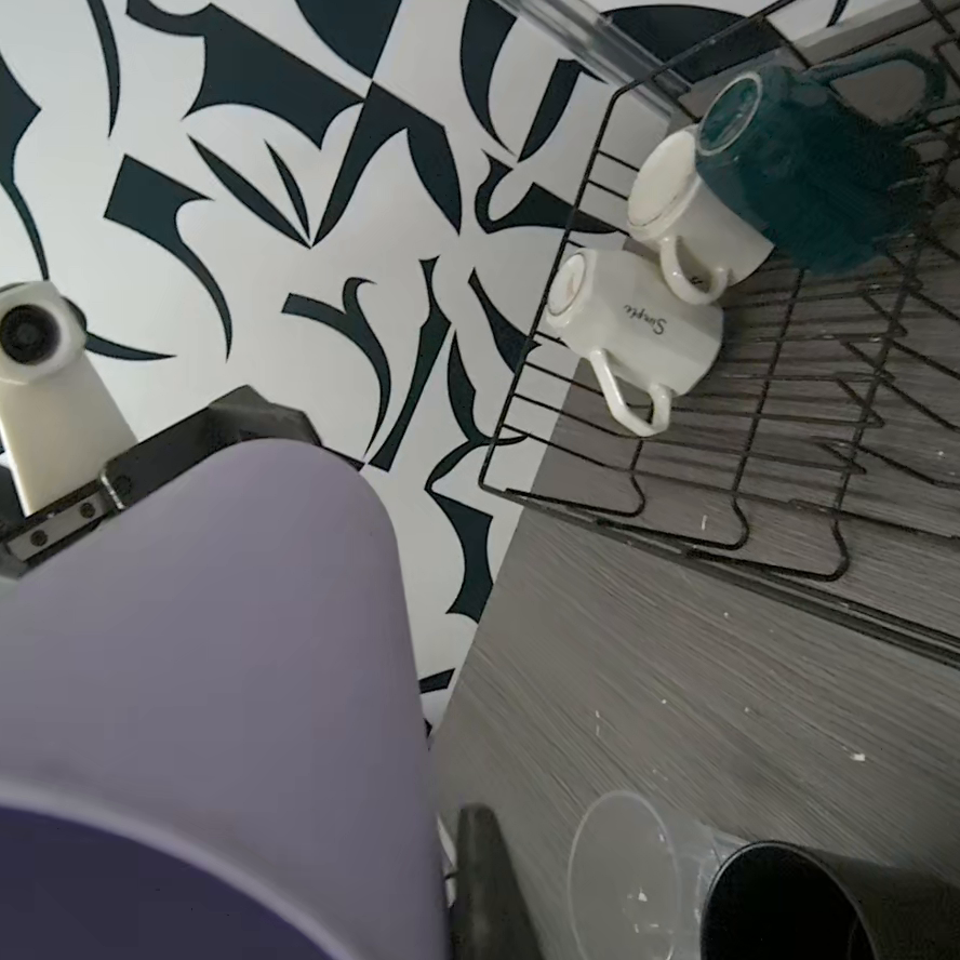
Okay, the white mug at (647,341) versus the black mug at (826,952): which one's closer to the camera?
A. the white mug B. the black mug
B

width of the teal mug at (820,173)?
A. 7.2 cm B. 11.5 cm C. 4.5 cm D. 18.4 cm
B

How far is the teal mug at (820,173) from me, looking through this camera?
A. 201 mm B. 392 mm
B

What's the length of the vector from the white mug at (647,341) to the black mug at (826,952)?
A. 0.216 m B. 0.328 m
B

